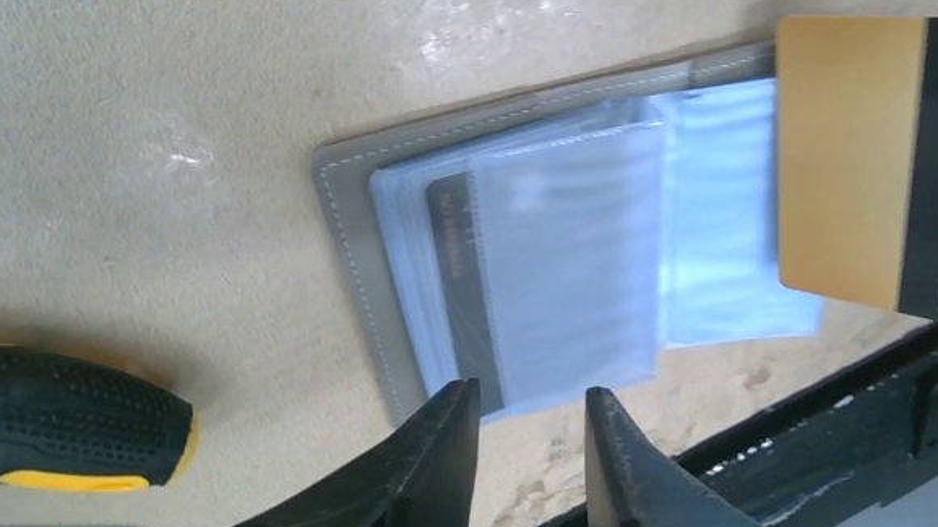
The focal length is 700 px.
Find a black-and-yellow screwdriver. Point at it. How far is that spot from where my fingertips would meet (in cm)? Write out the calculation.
Where the fingertips would meet: at (529, 396), depth ≈ 14.8 cm
Black-and-yellow screwdriver: at (23, 417), depth ≈ 14.4 cm
Ahead = object depth − fingertip depth = 14.4 − 14.8 = -0.4 cm
Right of the fingertips ≈ -10.6 cm
Down from the fingertips ≈ 0.4 cm
Distance = √(ahead² + right² + down²) = √((-0.4)² + (-10.6)² + 0.4²) = 10.6 cm
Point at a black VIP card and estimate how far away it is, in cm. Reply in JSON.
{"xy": [448, 190], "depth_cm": 16.8}
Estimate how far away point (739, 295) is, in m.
0.231
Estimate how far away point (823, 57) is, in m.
0.178
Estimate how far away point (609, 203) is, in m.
0.191
